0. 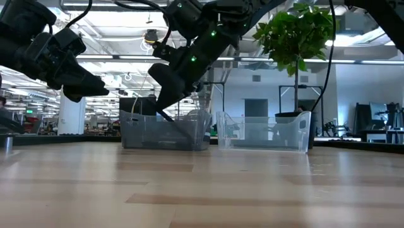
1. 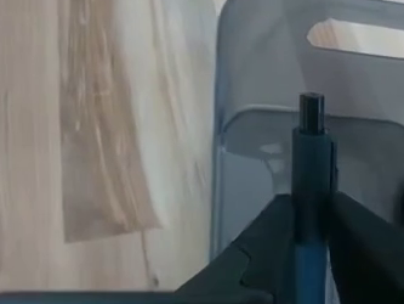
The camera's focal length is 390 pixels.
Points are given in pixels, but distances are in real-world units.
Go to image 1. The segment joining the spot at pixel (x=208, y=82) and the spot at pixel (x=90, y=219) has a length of 92 mm.
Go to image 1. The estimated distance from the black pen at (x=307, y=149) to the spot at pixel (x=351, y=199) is 17 mm.
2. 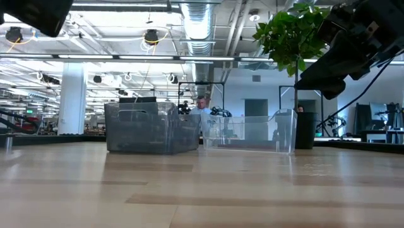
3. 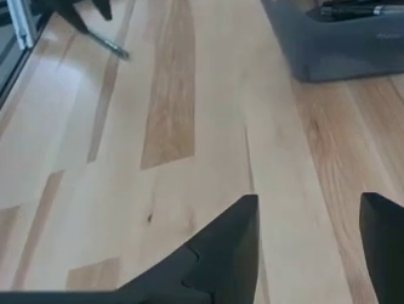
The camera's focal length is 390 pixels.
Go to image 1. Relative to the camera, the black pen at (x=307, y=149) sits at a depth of 95 mm.
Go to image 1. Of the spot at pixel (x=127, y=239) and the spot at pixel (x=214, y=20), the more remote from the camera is the spot at pixel (x=214, y=20).
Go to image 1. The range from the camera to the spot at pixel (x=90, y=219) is 189 mm.
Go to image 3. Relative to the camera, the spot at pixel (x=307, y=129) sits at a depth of 289 mm.
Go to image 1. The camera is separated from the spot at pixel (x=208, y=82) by 220 mm.
